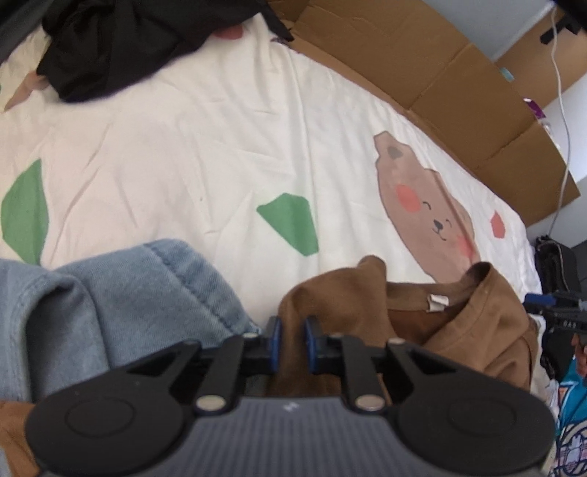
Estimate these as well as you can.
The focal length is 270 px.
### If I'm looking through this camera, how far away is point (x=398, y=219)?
26.9 centimeters

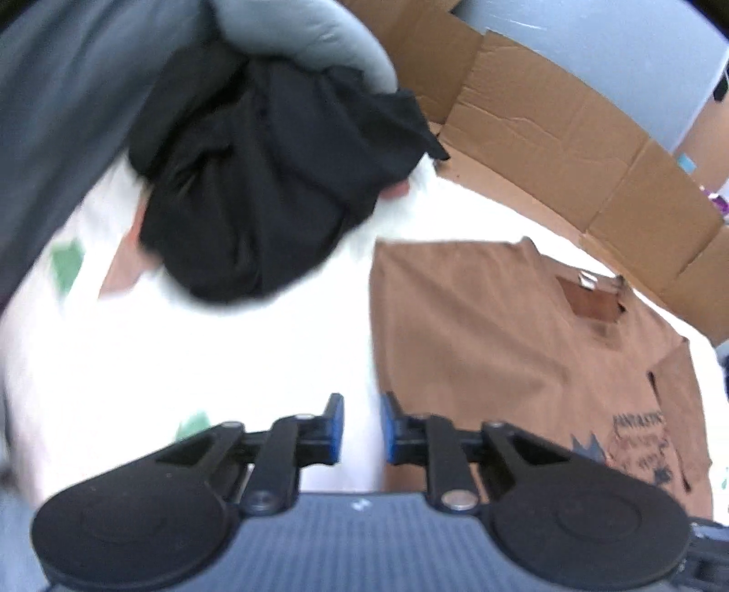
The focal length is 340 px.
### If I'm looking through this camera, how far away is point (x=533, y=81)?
37.1 centimeters

